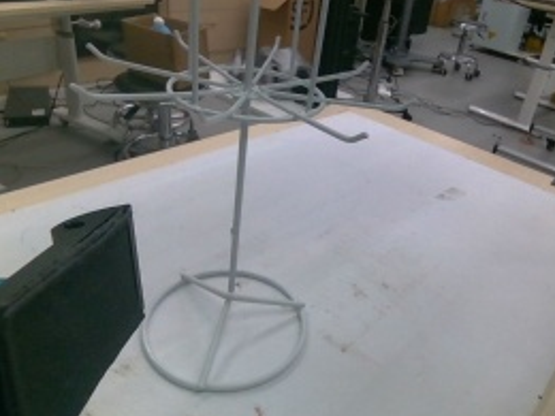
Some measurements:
Looking at this photo, what's the depth of the surface at x=103, y=193?
That's 569 millimetres.
Compute the depth of the surface at x=511, y=20 in camera coordinates.
Approximately 4214 millimetres.
Check if the surface at x=92, y=109 is closer to camera than the surface at x=472, y=199.
No.
